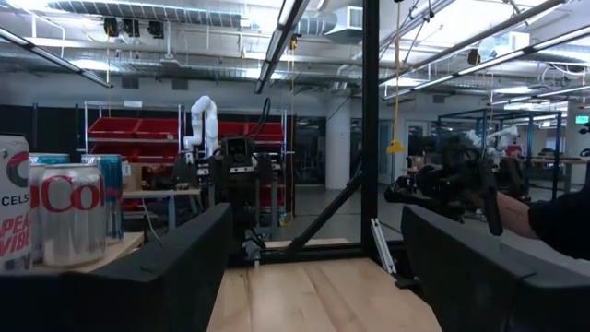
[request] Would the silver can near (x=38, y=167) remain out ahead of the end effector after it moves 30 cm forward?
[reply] No
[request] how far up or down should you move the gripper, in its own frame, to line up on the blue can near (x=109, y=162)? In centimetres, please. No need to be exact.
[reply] Down 9 cm
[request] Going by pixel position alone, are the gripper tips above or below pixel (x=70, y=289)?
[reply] Above
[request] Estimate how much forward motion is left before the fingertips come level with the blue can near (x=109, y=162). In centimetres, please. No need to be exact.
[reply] 32 cm
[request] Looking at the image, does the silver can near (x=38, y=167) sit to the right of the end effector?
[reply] No
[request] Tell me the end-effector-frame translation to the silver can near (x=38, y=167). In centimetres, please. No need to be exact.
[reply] Left 32 cm, down 6 cm, forward 23 cm
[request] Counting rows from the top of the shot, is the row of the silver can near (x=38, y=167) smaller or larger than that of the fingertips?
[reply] Smaller
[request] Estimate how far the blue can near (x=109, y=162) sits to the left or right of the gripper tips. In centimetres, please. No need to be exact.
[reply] Left 29 cm
